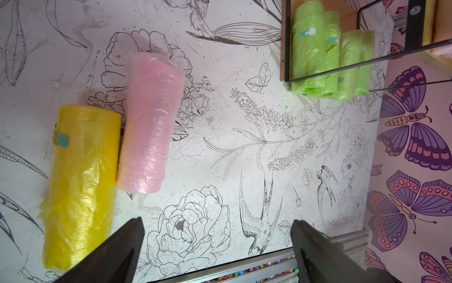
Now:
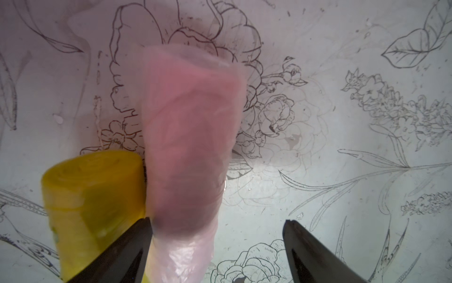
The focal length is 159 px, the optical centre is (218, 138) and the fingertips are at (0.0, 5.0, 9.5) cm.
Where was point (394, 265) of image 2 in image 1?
[271, 205]
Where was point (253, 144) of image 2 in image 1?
[188, 119]
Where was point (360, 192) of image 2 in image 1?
[246, 154]
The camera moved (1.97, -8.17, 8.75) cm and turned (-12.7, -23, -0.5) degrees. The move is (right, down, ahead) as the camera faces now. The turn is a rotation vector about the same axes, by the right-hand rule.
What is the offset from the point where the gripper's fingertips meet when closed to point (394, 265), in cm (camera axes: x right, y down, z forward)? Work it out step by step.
Match in image 1: (271, 205)
Lens distortion: small
Corrected for the turn = (271, 205) rotated by (12.7, 23, 0.5) degrees = (350, 178)
Parallax in y = 178 − 265 = -87 px
Pixels from centre = 178 − 138 = 40 px
Depth = (focal length × move down − pixels from centre × move ahead) ÷ parallax = (159 × (-8.17) − 40 × 8.75) ÷ (-87) = (-1299.03 − 350) ÷ (-87) = -1649.03 ÷ (-87) = 19.0 cm
Right of the camera ≈ 21.1 cm
Down from the camera ≈ 14.2 cm
Offset = (right, down, depth) − fingertips = (21.1, 14.2, 19.0) − (0.0, 5.0, 9.5) = (21.1, 9.2, 9.5) cm
Is that point where the fingertips would close? no
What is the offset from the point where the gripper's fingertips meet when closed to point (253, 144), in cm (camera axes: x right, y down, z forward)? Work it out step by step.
Match in image 1: (188, 119)
Lens distortion: small
Corrected for the turn = (188, 119) rotated by (12.7, 23, 0.5) degrees = (253, 81)
Parallax in y = 81 − 144 = -63 px
Pixels from centre = 81 − 138 = -57 px
Depth = (focal length × move down − pixels from centre × move ahead) ÷ parallax = (159 × (-8.17) − (-57) × 8.75) ÷ (-63) = (-1299.03 − (-498.75)) ÷ (-63) = -800.28 ÷ (-63) = 12.7 cm
Right of the camera = (x − centre x) × depth ÷ focal length = (253 − 218) × 12.7 ÷ 159 = 2.8 cm
Down from the camera = (y − centre y) × depth ÷ focal length = (144 − 138) × 12.7 ÷ 159 = 0.5 cm
Offset = (right, down, depth) − fingertips = (2.8, 0.5, 12.7) − (0.0, 5.0, 9.5) = (2.8, -4.5, 3.2) cm
Is that point where the fingertips would close? no
